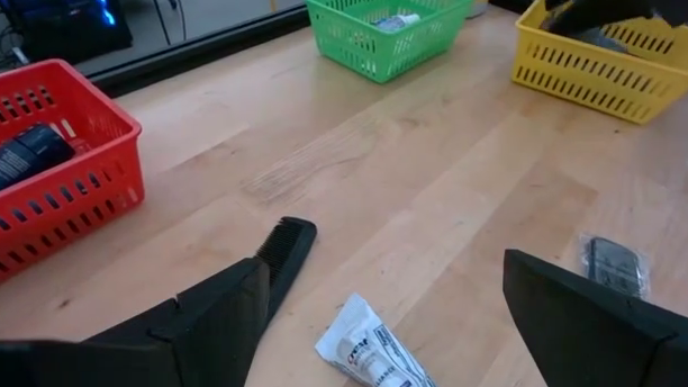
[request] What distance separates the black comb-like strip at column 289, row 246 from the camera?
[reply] About 0.218 m.
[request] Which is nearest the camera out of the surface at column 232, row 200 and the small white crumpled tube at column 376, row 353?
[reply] I'd say the small white crumpled tube at column 376, row 353.
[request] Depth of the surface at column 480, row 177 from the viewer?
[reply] Its depth is about 0.273 m.
